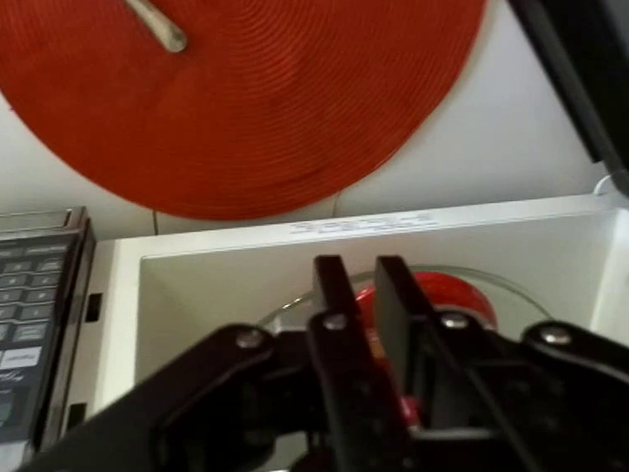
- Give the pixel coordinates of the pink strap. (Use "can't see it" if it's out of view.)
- can't see it
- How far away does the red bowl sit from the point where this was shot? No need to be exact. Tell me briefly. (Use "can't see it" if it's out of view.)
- Looks like 47 cm.
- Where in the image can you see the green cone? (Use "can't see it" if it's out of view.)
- can't see it
